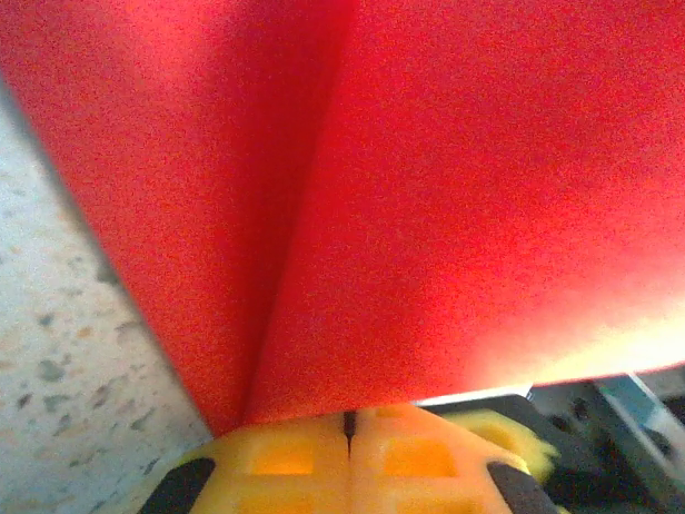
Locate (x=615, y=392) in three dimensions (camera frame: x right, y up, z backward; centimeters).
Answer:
(8.0, -4.0, -12.6)

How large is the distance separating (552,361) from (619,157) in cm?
3.0

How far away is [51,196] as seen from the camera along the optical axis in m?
0.035

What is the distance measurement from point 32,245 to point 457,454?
0.060 m

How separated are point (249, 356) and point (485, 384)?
3.5 centimetres

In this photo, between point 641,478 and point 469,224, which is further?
point 641,478

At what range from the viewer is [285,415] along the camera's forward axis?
0.224ft

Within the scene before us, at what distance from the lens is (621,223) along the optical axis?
55 millimetres

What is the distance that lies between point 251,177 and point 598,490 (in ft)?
0.391

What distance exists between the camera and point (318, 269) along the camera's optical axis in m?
0.059

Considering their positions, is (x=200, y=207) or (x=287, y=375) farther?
(x=287, y=375)

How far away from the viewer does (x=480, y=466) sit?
60 millimetres

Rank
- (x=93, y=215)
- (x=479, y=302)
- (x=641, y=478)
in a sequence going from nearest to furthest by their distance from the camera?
(x=93, y=215), (x=479, y=302), (x=641, y=478)

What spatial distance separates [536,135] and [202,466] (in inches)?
2.45

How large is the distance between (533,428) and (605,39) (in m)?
0.100

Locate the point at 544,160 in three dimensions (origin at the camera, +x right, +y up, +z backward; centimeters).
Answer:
(2.5, 1.2, -5.3)

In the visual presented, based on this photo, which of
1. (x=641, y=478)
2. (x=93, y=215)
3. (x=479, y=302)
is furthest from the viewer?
(x=641, y=478)

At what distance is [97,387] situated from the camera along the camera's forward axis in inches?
1.86

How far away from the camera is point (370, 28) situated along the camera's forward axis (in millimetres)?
49

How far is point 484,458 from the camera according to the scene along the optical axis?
62 mm

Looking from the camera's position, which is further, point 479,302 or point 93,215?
point 479,302

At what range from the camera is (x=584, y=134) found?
0.051 m

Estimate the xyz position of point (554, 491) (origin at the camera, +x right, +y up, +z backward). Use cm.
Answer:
(5.3, -5.9, -10.8)
